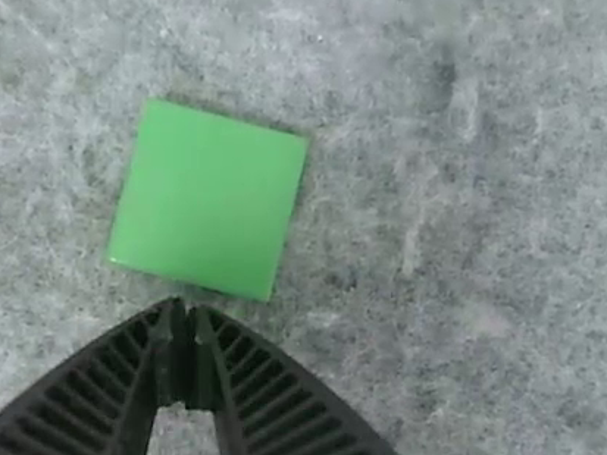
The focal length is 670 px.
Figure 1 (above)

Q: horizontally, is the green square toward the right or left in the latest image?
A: Left.
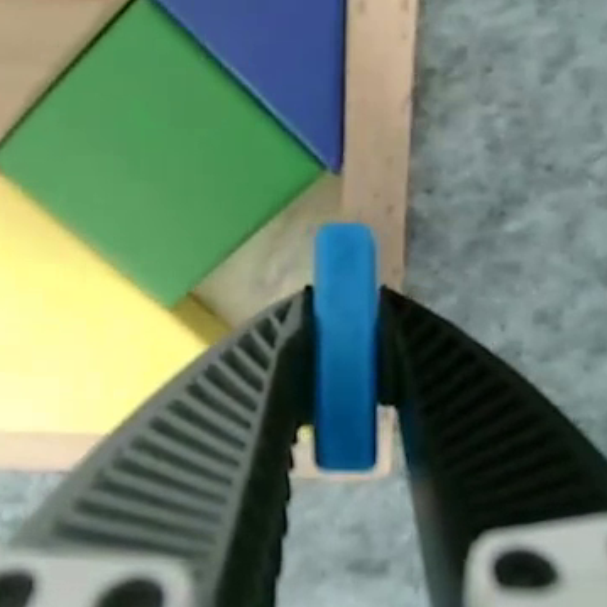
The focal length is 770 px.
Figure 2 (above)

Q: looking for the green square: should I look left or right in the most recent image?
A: Left.
